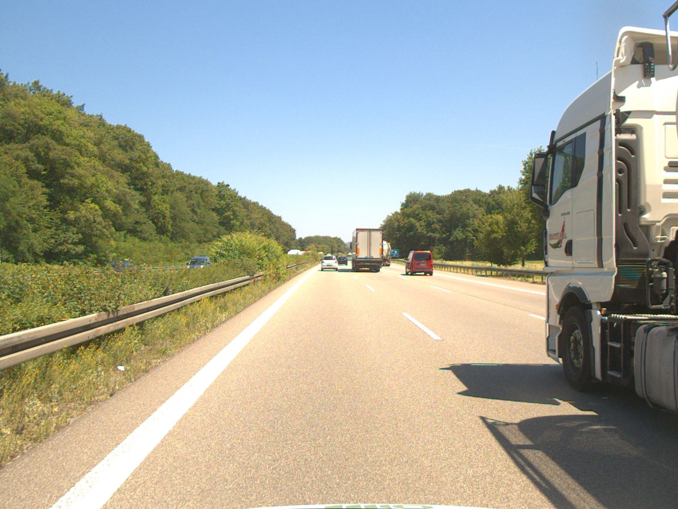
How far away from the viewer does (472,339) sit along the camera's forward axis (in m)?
12.7

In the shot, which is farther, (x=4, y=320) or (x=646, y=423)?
(x=4, y=320)

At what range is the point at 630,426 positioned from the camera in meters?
6.22

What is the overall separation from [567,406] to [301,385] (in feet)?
9.75

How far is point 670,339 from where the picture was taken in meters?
6.10

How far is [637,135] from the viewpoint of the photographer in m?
6.70

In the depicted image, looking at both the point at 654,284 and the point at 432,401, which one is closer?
the point at 654,284

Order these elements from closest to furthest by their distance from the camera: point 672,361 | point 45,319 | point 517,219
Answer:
1. point 672,361
2. point 45,319
3. point 517,219

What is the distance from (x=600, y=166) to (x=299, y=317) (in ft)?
33.4

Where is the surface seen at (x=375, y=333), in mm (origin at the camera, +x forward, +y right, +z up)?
(13506, 711, -1476)

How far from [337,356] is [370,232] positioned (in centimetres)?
5418

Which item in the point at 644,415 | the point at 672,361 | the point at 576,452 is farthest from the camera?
the point at 644,415

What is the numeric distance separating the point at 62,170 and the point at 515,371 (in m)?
72.6

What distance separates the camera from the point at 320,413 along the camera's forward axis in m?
6.59

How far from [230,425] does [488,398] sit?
2.87 metres

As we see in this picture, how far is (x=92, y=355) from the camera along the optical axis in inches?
323

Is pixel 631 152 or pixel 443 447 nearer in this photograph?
pixel 443 447

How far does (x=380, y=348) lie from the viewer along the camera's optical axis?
1121 centimetres

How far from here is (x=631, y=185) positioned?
6.72 metres

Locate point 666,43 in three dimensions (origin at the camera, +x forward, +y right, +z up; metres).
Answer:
(6.01, 2.89, 1.77)

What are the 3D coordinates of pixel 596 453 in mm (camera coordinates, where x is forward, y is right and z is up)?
(5393, 2029, -1493)

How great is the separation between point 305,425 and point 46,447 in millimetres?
2142

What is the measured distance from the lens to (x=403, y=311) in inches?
731
